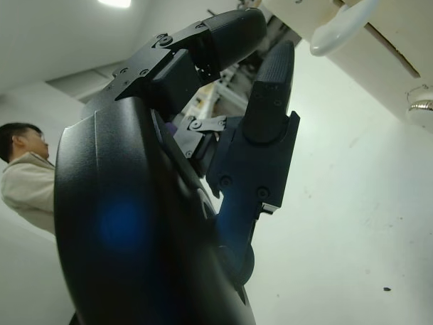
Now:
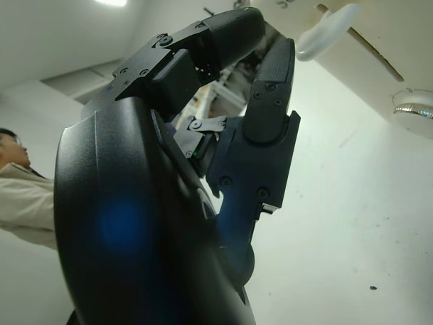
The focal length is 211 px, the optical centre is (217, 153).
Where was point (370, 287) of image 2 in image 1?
[384, 288]
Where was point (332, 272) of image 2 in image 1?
[343, 273]
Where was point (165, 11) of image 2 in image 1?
[168, 13]
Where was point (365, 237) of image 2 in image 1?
[378, 238]
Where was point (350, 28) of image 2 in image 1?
[368, 24]
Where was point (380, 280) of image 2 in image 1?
[394, 281]
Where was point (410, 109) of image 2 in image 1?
[427, 106]
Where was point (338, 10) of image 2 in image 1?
[356, 4]
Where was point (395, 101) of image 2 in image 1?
[410, 98]
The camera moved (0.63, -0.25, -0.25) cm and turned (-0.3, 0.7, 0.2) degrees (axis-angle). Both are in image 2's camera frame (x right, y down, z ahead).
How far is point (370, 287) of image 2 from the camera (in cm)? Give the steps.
Same point in image 1: (384, 288)
Lens distortion: small
Corrected for the turn = (384, 288) rotated by (0.3, -0.7, -0.2) degrees = (380, 285)
Shift in x = 380 - 370 = 10 px
Pixels from centre = 380 - 217 = 163 px
Depth = (focal length * move right - pixels from centre * move ahead) / shift = (211 * 0.63 - 163 * (-0.25)) / 10 = (132.93 - (-40.75)) / 10 = 173.68 / 10 = 17.4 cm
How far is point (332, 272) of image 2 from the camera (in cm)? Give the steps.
Same point in image 1: (343, 273)
Lens distortion: small
Corrected for the turn = (343, 273) rotated by (0.3, -0.7, -0.2) degrees = (340, 270)
Shift in x = 340 - 332 = 8 px, too small to triangulate
Depth ≈ 19.8 cm
